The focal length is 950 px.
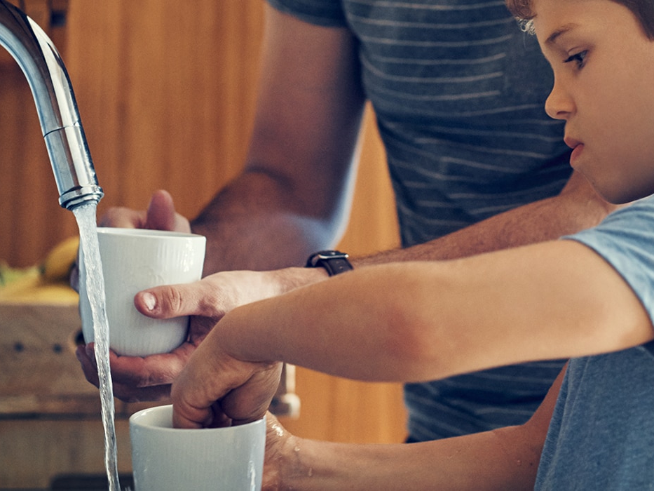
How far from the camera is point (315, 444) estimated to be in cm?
78

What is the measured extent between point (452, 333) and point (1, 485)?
975 mm

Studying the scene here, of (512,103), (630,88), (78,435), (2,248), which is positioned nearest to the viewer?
(630,88)

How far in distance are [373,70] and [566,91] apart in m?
0.49

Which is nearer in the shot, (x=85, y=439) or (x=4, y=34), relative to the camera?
(x=4, y=34)

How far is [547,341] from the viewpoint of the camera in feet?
1.42

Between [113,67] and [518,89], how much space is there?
107 centimetres

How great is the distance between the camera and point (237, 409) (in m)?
0.58

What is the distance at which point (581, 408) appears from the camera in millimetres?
614

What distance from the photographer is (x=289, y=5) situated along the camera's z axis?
1.17 m

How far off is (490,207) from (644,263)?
2.01ft

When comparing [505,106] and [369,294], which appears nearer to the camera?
[369,294]

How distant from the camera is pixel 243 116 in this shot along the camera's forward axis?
188 centimetres

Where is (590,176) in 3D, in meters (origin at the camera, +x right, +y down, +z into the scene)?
(0.18, -0.05, 0.65)

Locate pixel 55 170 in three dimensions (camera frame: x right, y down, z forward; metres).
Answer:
(-0.13, -0.04, 0.44)

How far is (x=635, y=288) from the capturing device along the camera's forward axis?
0.43 m

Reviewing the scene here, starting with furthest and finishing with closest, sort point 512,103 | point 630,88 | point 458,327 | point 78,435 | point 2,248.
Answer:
point 2,248 > point 78,435 > point 512,103 > point 630,88 > point 458,327

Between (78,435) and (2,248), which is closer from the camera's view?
(78,435)

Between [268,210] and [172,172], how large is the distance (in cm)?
76

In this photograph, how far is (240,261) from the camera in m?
1.07

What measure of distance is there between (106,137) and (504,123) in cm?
105

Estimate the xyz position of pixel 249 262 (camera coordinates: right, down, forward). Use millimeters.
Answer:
(-88, 20, 1079)

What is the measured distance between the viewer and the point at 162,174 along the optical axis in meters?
1.87
